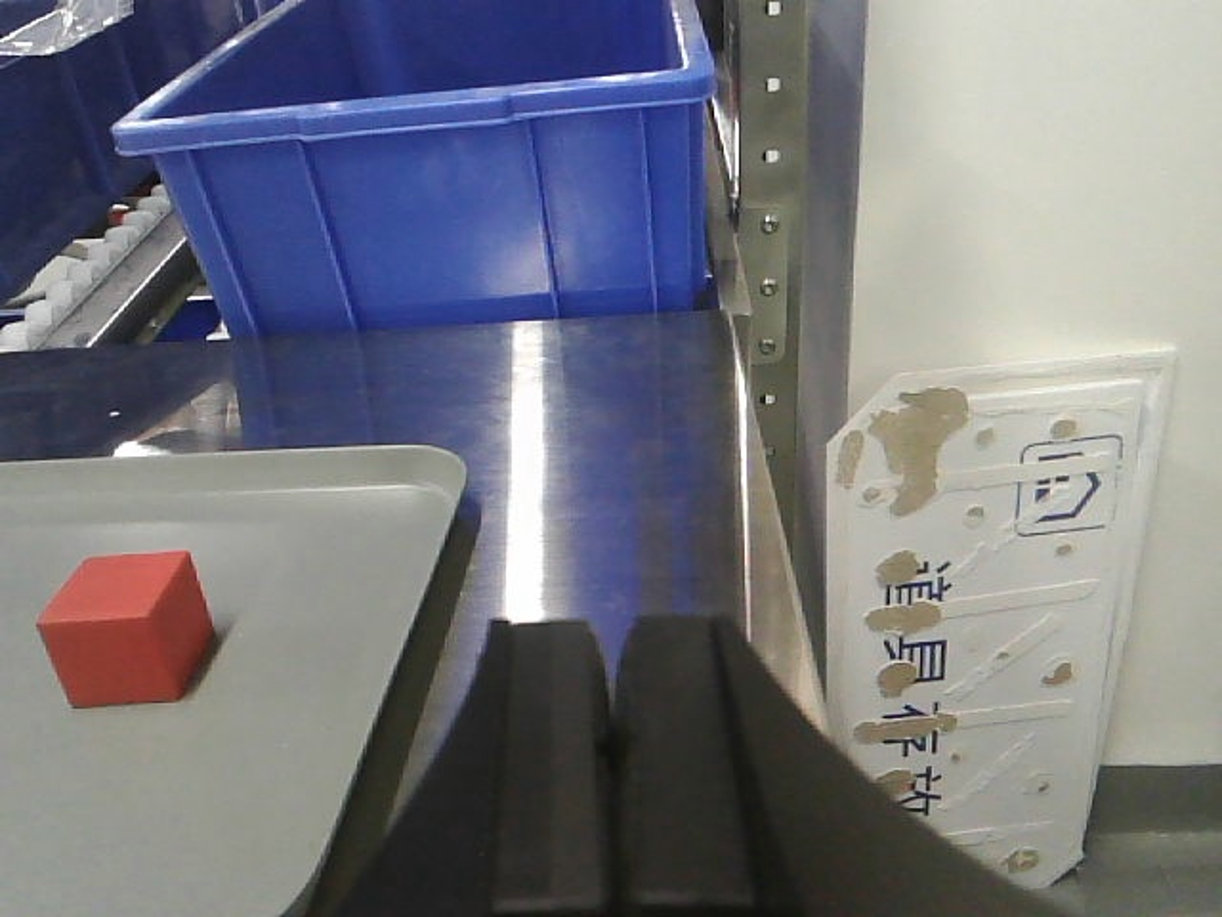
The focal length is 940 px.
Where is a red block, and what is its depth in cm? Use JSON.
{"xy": [126, 623], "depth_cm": 29.3}
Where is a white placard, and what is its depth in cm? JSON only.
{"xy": [984, 602], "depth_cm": 92.3}
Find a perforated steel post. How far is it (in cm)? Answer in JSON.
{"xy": [768, 213], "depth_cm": 70.3}
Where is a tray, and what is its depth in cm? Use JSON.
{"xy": [289, 554], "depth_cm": 37.7}
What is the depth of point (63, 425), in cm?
51.7
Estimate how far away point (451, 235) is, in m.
0.596
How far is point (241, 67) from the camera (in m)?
0.695
